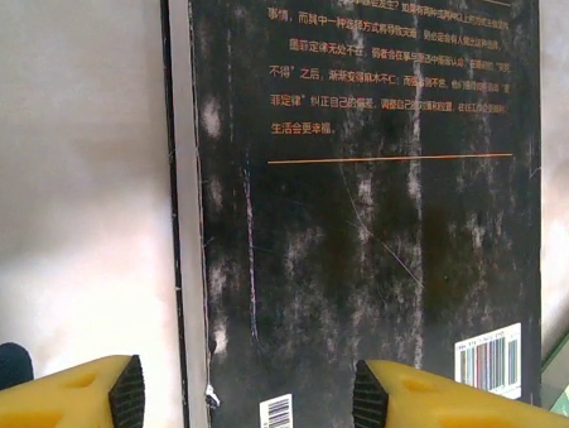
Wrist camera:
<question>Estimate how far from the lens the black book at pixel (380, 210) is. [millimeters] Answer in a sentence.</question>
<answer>The black book at pixel (380, 210) sits about 151 millimetres away.</answer>
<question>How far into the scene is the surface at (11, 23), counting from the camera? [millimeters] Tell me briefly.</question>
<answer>Approximately 107 millimetres.</answer>
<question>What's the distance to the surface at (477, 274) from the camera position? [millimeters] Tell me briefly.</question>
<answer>Roughly 178 millimetres.</answer>
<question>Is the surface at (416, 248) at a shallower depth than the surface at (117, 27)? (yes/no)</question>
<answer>no</answer>
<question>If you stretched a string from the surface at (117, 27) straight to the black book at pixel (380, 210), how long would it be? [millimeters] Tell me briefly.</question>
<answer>Straight line: 89 millimetres.</answer>
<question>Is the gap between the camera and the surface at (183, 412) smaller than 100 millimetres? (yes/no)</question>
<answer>no</answer>
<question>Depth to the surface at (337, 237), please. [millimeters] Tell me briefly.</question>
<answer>Looks like 142 millimetres.</answer>
